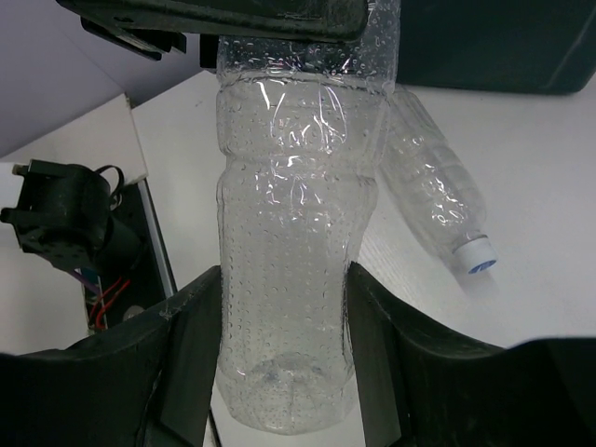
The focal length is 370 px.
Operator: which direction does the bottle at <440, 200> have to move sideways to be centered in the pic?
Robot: left
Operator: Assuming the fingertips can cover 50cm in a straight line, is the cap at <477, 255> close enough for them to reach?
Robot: yes
